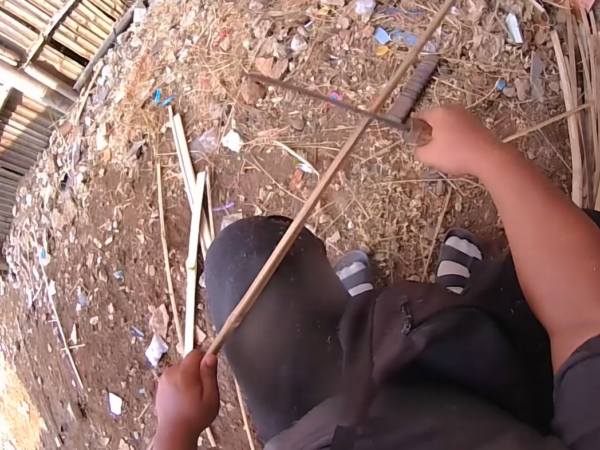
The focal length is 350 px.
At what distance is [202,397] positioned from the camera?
39.5 centimetres

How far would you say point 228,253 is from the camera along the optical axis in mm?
461

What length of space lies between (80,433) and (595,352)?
1637 millimetres

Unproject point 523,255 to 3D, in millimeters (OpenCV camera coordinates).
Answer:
(223, 33, 302)

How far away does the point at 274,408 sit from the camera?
42.7 cm

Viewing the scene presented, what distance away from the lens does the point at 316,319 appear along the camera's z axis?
432mm

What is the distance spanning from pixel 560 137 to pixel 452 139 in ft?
1.83

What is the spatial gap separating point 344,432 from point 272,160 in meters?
0.78

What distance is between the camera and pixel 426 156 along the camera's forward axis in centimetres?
41.2

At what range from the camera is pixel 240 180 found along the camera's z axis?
0.97m

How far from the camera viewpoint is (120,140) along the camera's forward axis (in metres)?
1.16

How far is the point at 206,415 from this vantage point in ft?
1.28

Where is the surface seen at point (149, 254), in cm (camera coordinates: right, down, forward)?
(-48.0, 9.8, 104.7)

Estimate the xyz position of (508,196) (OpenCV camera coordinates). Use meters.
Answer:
(0.217, -0.028, 0.323)

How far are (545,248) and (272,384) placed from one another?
35.7 centimetres

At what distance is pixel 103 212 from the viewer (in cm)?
118.9

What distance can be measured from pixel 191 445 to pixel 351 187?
0.66m
